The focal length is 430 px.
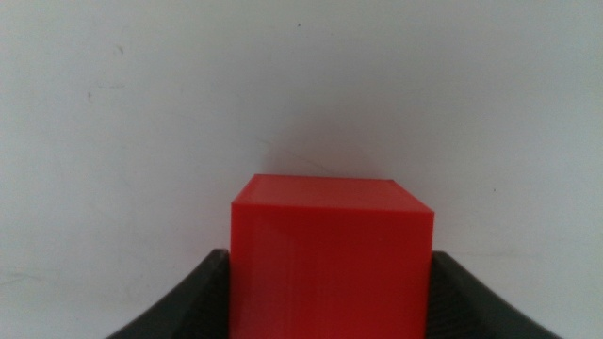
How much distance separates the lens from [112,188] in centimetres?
16.3

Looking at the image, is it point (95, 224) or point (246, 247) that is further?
point (95, 224)

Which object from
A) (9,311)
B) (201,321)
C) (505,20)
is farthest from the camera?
(9,311)

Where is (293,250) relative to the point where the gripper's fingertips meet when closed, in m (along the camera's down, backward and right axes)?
(-0.011, 0.011, -0.008)

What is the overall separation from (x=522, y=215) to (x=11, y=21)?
0.661 feet

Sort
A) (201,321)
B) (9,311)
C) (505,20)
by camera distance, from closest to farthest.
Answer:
(201,321), (505,20), (9,311)

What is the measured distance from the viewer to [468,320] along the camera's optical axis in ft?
0.280

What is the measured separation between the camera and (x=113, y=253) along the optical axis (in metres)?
0.168

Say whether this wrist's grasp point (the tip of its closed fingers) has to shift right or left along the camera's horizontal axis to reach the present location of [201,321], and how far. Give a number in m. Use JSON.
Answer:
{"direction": "left", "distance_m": 0.027}

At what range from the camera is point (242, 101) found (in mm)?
157

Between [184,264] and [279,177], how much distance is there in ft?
0.174

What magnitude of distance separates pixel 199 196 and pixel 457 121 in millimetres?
100

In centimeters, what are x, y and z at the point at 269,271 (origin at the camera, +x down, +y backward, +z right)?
(2.6, -10.8, -0.8)

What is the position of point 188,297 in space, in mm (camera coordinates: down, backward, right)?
(27, -89, -23)

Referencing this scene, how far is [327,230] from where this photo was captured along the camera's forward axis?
10.7 cm

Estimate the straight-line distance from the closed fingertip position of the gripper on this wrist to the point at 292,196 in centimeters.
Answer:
2.6

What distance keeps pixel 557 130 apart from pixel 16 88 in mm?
200

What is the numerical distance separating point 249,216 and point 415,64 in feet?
0.286

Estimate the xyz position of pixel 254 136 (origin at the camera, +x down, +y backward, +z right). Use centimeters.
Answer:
(-1.2, -15.9, -1.7)

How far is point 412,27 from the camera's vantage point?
0.500 feet

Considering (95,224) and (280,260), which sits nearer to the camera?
(280,260)

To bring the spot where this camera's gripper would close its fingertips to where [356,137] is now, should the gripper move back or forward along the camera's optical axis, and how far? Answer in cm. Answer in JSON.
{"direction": "forward", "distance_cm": 3.9}

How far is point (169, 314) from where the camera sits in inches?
3.24

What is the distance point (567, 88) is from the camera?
0.154 metres

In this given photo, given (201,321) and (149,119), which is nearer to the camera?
(201,321)

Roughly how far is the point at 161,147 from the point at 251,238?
7.1 centimetres

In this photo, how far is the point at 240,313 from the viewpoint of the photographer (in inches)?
4.30
